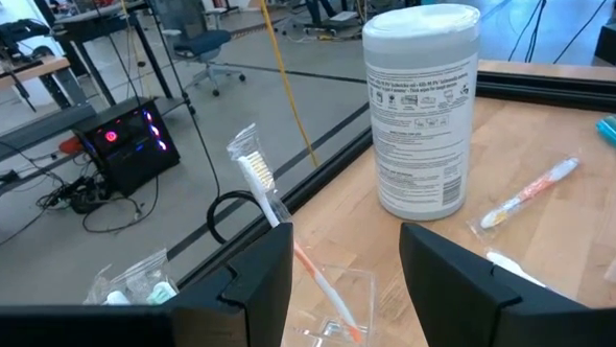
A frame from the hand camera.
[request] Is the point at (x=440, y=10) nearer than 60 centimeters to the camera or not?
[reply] yes
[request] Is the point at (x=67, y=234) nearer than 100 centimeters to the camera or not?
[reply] no
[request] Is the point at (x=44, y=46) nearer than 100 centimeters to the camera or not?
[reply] no
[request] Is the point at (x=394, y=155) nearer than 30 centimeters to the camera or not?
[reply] no
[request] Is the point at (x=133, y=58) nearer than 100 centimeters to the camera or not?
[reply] no
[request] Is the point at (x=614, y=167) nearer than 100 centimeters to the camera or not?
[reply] yes
